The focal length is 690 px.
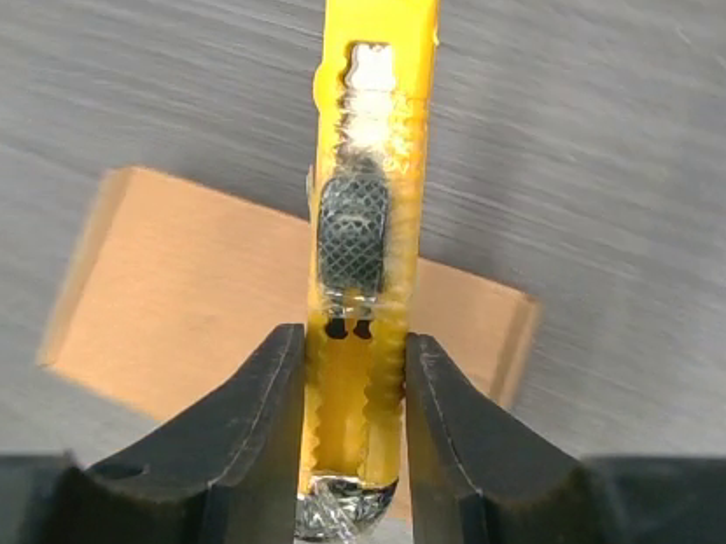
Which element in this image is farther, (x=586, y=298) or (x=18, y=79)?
(x=18, y=79)

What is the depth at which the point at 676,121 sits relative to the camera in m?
0.284

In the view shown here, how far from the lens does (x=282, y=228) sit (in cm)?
26.7

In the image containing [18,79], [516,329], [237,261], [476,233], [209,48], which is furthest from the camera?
[18,79]

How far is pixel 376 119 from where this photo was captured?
0.432 feet

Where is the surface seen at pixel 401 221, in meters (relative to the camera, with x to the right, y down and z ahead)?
(0.008, -0.010, 0.135)

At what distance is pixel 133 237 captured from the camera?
0.280 meters

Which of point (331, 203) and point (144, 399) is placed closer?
point (331, 203)

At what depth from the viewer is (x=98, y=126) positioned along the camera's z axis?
0.347 meters

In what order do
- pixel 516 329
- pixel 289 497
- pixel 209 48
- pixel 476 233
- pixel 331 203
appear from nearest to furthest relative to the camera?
pixel 289 497 < pixel 331 203 < pixel 516 329 < pixel 476 233 < pixel 209 48

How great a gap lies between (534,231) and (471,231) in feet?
0.088

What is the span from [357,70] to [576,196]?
0.604 ft

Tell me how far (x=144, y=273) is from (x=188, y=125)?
9.4 cm

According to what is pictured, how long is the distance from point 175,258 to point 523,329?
0.138m

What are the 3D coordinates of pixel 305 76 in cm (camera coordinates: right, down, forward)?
(-2.7, -9.3, 32.4)

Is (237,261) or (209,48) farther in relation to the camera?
(209,48)

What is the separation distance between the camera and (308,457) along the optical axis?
0.461ft

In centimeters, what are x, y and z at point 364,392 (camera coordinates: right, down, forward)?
(0.0, 2.5, 14.0)

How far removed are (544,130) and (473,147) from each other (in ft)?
0.104

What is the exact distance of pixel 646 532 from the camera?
0.032 m

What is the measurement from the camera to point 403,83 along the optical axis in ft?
0.426

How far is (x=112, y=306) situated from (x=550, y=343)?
0.592 ft

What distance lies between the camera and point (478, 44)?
0.307 meters
